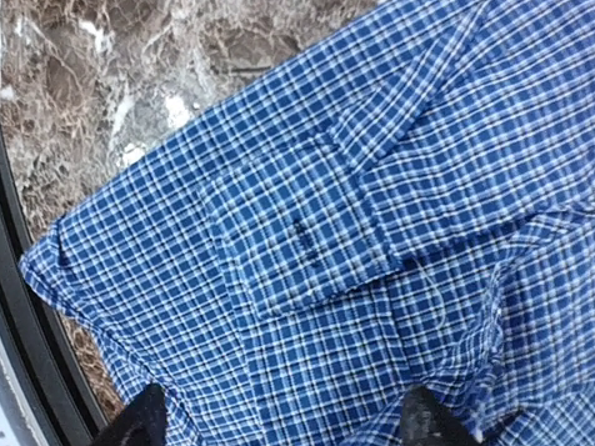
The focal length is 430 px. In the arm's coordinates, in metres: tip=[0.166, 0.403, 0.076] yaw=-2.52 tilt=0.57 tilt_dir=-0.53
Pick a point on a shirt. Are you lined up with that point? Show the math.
Shirt: pixel (443, 203)
Spot straight below the gripper: (318, 352)
Error right in the image ~ 0.041 m
Error up in the image ~ 0.050 m
Image right, in the arm's axes = (cos(yaw), sin(yaw)) = (cos(-2.52), sin(-2.52)) = (-0.813, -0.582)
Image up, in the arm's axes = (-sin(yaw), cos(yaw)) = (0.582, -0.813)
Move = error right * image right + error up * image up = 0.041 * (-0.813, -0.582) + 0.050 * (0.582, -0.813) = (-0.004, -0.065) m
Target = tip + move = (0.166, 0.403) + (-0.004, -0.065) = (0.162, 0.338) m
Distance to move = sqrt((-0.004)**2 + (-0.065)**2) = 0.065 m
Lined up (within 0.02 m)? 0.065 >= 0.02, so no
